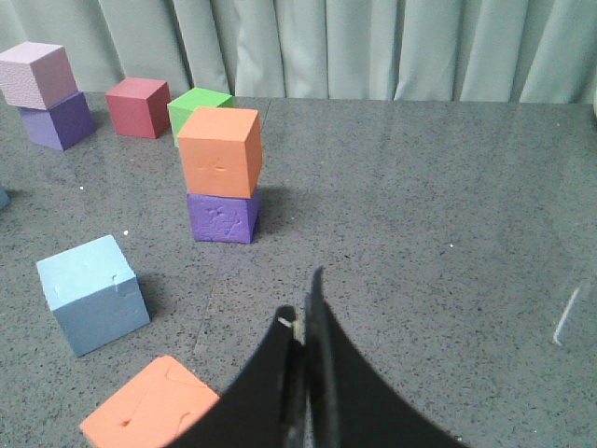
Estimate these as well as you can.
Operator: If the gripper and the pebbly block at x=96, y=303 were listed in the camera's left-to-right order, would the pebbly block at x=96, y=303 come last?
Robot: no
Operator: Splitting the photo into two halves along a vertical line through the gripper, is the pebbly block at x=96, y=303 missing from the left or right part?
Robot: right
